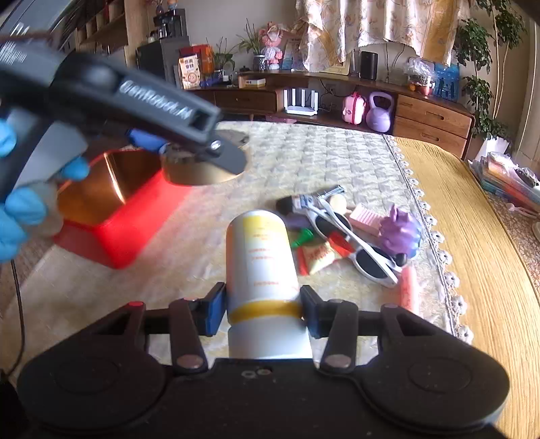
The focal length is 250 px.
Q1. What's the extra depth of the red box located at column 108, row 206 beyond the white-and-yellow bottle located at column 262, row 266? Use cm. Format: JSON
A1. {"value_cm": 25}

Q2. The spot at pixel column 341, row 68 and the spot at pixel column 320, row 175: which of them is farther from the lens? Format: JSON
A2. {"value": "spot at pixel column 341, row 68"}

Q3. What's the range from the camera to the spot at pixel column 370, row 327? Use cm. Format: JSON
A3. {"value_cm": 8}

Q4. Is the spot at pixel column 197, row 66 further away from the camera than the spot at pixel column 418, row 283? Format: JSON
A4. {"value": true}

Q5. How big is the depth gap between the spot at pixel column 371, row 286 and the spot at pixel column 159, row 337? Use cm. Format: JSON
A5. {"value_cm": 4}

